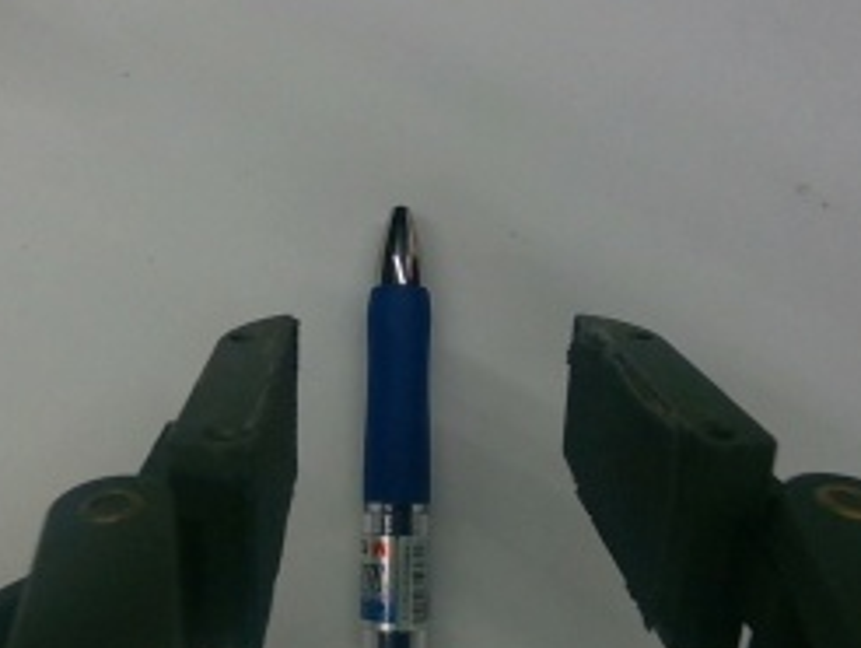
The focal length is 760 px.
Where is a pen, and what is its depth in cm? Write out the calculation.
Location: (407, 320)
Edge pixels: (365, 479), (427, 483)
Apparent size = sqrt((427 - 365)**2 + (483 - 479)**2) = 62 px
Physical size ~ 1.1 cm
Depth = focal length * physical size / apparent size = 760 * 1.1 / 62 = 13.5 cm
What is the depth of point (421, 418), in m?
0.134
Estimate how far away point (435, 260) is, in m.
0.147
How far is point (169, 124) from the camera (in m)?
0.153
